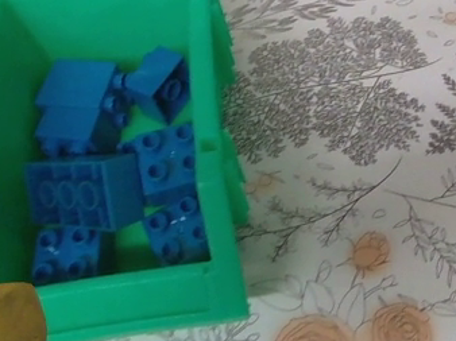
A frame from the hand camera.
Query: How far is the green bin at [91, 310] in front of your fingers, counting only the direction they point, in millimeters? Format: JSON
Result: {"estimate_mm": 92}
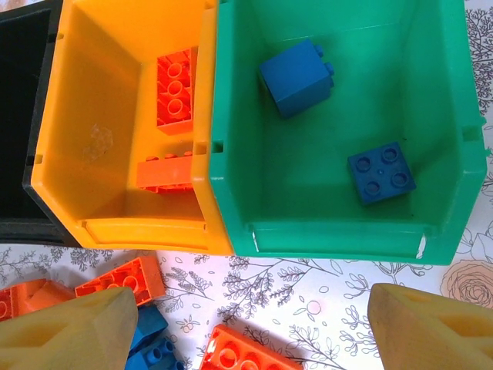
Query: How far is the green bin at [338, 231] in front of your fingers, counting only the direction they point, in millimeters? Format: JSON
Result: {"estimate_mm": 67}
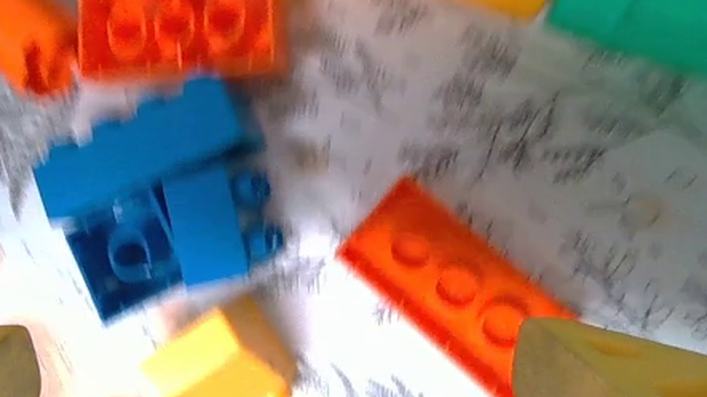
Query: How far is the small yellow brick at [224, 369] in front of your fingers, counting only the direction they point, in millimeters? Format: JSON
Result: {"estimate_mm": 54}
